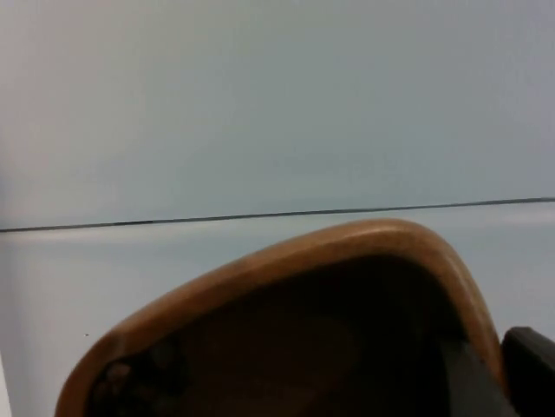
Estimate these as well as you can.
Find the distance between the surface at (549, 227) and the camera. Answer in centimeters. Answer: Roughly 56.4cm.
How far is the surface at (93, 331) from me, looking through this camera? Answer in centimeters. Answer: Roughly 55.4cm.
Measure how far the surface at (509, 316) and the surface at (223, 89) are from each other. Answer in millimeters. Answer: I'd say 394mm.
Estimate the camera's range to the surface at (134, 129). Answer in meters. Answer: About 0.510m.
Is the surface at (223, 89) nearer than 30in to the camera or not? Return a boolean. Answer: true
